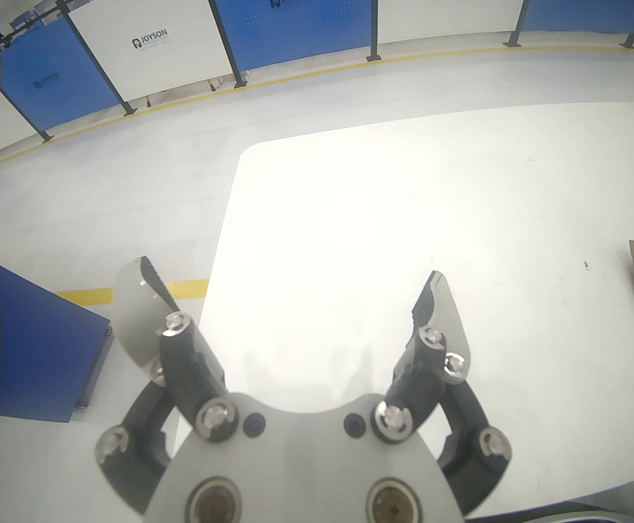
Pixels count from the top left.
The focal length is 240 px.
[request] Is the surface at 390,243 nearer to the point the photo was taken from than the surface at 449,306? Answer yes or no.
[reply] no
[request] closer to camera: the surface at 324,177 or the surface at 359,10? Tell me briefly.
[reply] The surface at 324,177, I think.
[request] So how far away from us is the surface at 159,36 in this picture? Tell me briefly.
[reply] 7.7 ft from the camera.
